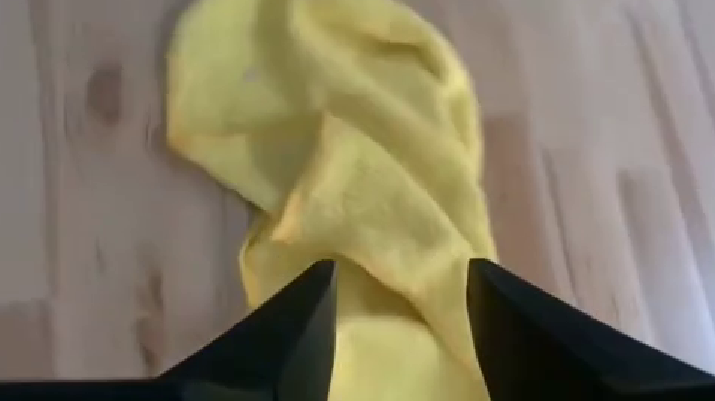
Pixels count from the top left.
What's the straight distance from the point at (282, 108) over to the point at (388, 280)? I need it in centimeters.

About 10.9 cm.

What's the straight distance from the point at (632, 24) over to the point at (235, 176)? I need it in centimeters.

About 28.5 cm.

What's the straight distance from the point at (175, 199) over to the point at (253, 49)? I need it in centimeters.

About 9.3 cm.

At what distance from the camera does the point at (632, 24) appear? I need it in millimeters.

328 mm or so.

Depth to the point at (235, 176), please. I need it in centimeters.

It's 25.2 cm away.

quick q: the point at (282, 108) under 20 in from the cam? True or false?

True.

